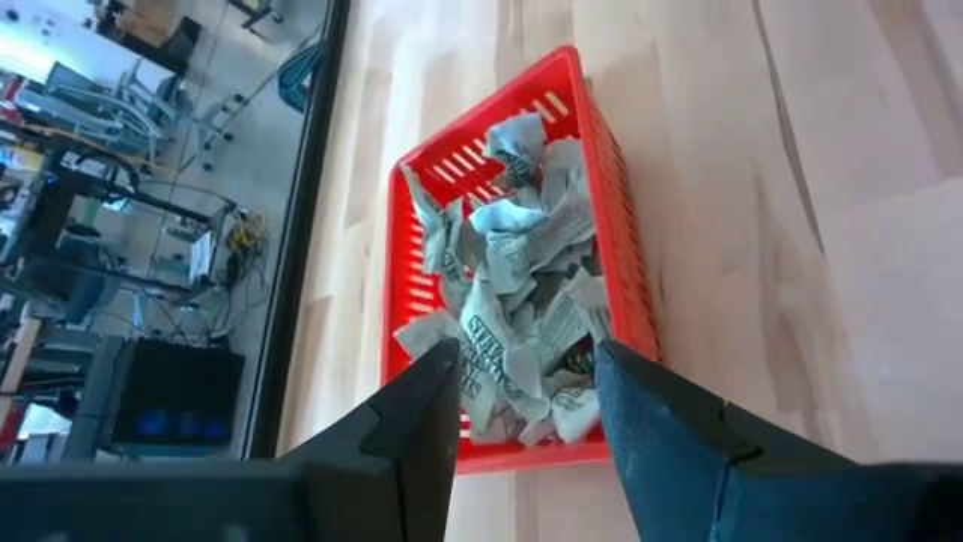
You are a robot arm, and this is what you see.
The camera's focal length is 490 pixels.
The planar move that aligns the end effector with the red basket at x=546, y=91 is one centimetre right and six centimetres up.
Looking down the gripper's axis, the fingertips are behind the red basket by twelve centimetres.
